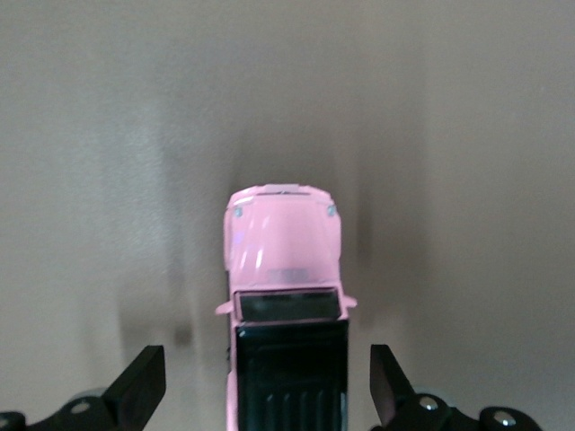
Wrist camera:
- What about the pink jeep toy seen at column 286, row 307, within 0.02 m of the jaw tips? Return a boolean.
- False
